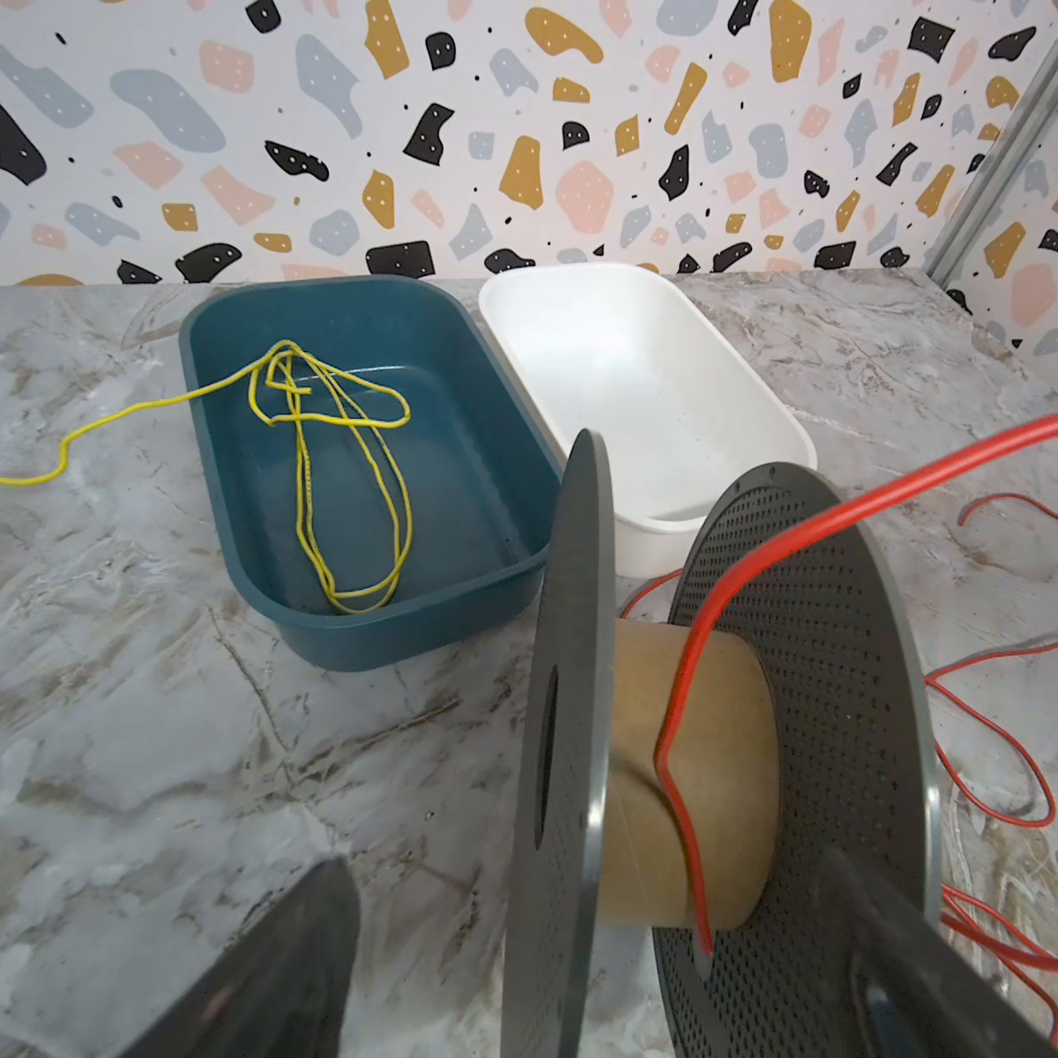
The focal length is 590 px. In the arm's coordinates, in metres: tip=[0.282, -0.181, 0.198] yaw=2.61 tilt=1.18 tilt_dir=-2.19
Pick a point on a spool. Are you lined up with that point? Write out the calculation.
Spool: at (804, 736)
Going straight down, the gripper lands at: (577, 914)
Error right in the picture ~ 0.065 m
Error up in the picture ~ 0.044 m
Picture right, in the arm's axes = (cos(yaw), sin(yaw)) = (cos(2.61), sin(2.61)) = (-0.862, 0.507)
Picture up, in the arm's axes = (-sin(yaw), cos(yaw)) = (-0.507, -0.862)
Move = error right * picture right + error up * picture up = 0.065 * (-0.862, 0.507) + 0.044 * (-0.507, -0.862) = (-0.078, -0.005) m
Goal = tip + move = (0.282, -0.181) + (-0.078, -0.005) = (0.204, -0.186) m
Length of the move = sqrt((-0.078)**2 + (-0.005)**2) = 0.078 m
Lined up (within 0.02 m)? 0.078 >= 0.02, so no
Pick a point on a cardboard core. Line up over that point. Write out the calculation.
Cardboard core: at (727, 736)
Going straight down, the gripper lands at: (577, 914)
Error right in the picture ~ 0.050 m
Error up in the picture ~ 0.049 m
Picture right, in the arm's axes = (cos(yaw), sin(yaw)) = (cos(2.61), sin(2.61)) = (-0.862, 0.507)
Picture up, in the arm's axes = (-sin(yaw), cos(yaw)) = (-0.507, -0.862)
Move = error right * picture right + error up * picture up = 0.050 * (-0.862, 0.507) + 0.049 * (-0.507, -0.862) = (-0.068, -0.017) m
Goal = tip + move = (0.282, -0.181) + (-0.068, -0.017) = (0.214, -0.198) m
Length of the move = sqrt((-0.068)**2 + (-0.017)**2) = 0.070 m
Lined up to begin with (within 0.02 m)? 0.070 >= 0.02, so no
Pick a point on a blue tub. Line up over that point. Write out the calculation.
Blue tub: at (381, 324)
Going straight down, the gripper lands at: (577, 914)
Error right in the picture ~ -0.115 m
Error up in the picture ~ 0.363 m
Picture right, in the arm's axes = (cos(yaw), sin(yaw)) = (cos(2.61), sin(2.61)) = (-0.862, 0.507)
Picture up, in the arm's axes = (-sin(yaw), cos(yaw)) = (-0.507, -0.862)
Move = error right * picture right + error up * picture up = -0.115 * (-0.862, 0.507) + 0.363 * (-0.507, -0.862) = (-0.085, -0.371) m
Goal = tip + move = (0.282, -0.181) + (-0.085, -0.371) = (0.197, -0.552) m
Length of the move = sqrt((-0.085)**2 + (-0.371)**2) = 0.381 m
Lined up to begin with (within 0.02 m)? 0.381 >= 0.02, so no
